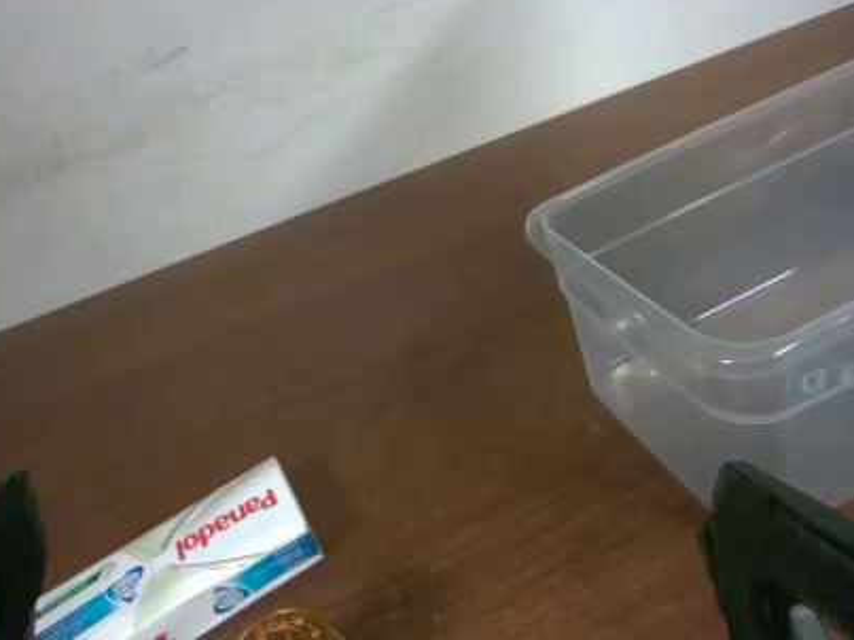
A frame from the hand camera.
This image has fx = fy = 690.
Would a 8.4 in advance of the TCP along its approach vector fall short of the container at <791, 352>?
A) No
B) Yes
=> A
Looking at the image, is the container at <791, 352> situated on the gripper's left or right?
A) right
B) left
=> A
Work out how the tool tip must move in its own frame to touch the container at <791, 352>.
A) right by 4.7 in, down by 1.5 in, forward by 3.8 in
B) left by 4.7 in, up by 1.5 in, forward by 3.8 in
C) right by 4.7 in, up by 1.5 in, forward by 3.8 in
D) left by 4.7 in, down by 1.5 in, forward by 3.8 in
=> A
